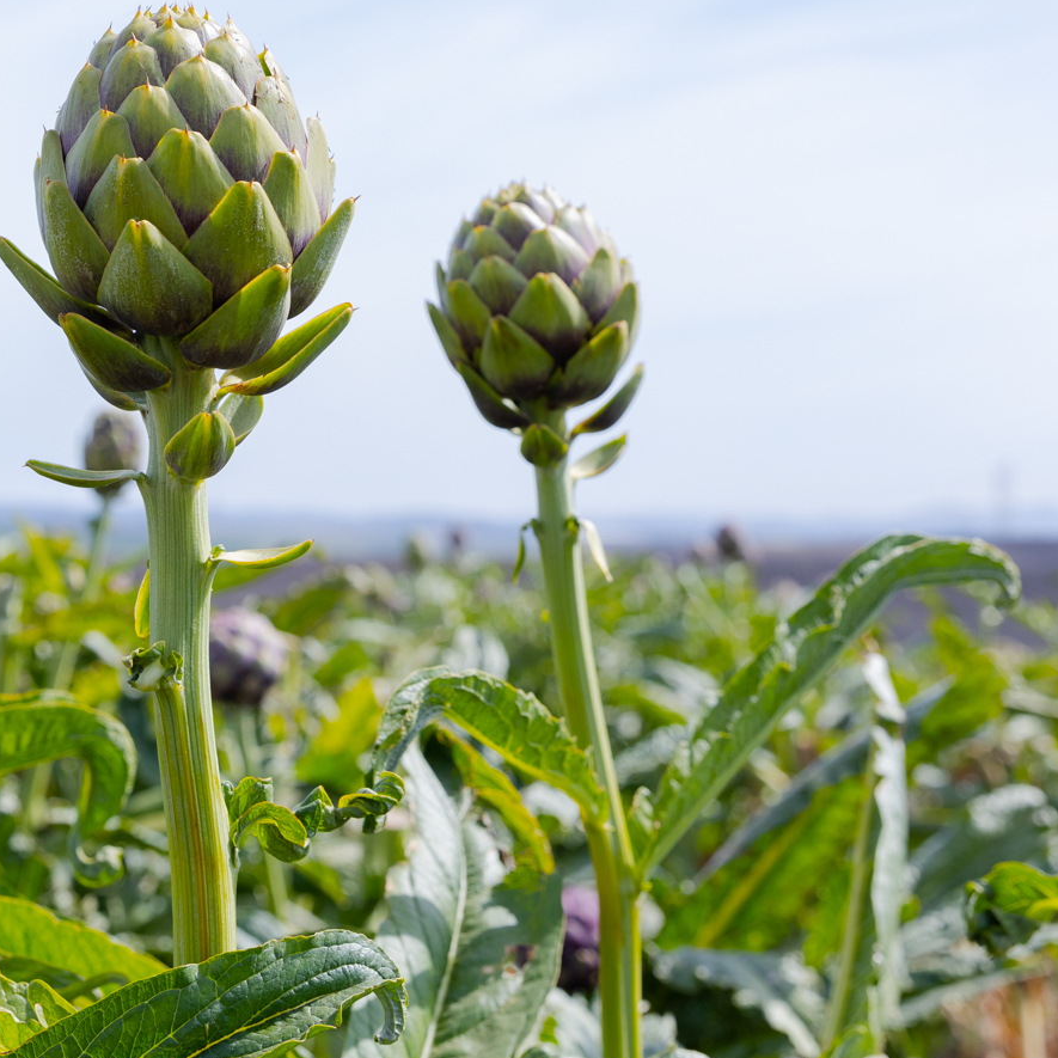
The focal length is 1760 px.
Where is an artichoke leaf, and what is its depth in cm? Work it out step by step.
Position in the image: (289, 355)
Endpoints: (221, 395), (352, 310)
Span in pixels = sqrt((352 - 221)**2 + (395 - 310)**2) = 156 px
Physical span ~ 4.2 cm
Distance from the camera = focal length * physical span / span in pixels = 1760 * 4.2 / 156 = 47.4 cm
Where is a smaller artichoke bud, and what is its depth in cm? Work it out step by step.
Position in the image: (536, 310)
Endpoints: (511, 184), (546, 460)
Span in pixels = sqrt((546 - 511)**2 + (460 - 184)**2) = 278 px
Physical span ~ 10.3 cm
Distance from the camera = focal length * physical span / span in pixels = 1760 * 10.3 / 278 = 65.2 cm
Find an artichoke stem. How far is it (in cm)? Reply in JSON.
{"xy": [190, 843], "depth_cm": 47.2}
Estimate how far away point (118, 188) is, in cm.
44.8
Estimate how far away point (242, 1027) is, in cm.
45.3
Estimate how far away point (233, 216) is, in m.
0.448
